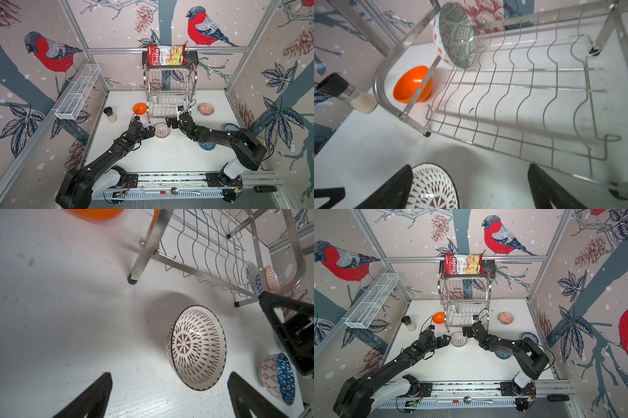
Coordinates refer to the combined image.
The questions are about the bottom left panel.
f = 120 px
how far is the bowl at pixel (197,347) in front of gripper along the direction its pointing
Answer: 4.4in along the approach axis.
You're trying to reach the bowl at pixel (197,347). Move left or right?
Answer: My answer: right.
